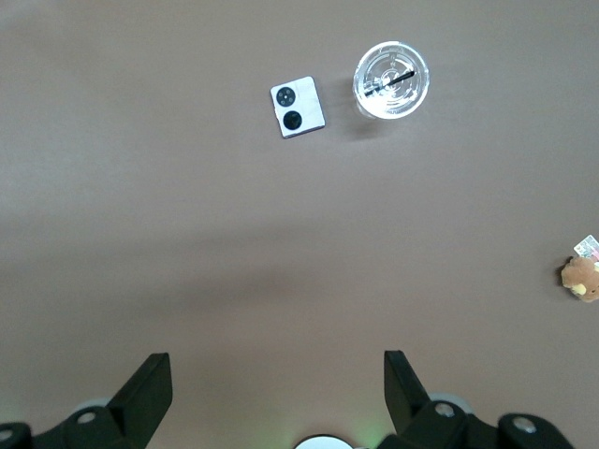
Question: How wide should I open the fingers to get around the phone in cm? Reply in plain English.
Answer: Just about 7.7 centimeters.

